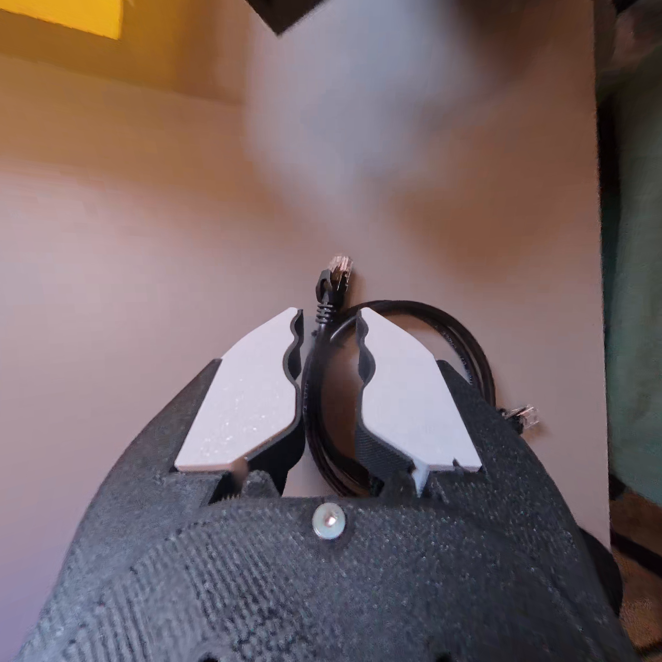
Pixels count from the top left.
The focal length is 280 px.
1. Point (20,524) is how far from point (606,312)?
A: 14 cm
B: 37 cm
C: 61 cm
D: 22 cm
B
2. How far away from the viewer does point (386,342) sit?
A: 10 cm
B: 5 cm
A
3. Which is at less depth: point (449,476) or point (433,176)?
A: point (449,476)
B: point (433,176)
A
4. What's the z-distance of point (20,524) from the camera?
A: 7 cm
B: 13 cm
B
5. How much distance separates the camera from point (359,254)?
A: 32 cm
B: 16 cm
B
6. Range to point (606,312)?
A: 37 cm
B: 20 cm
B
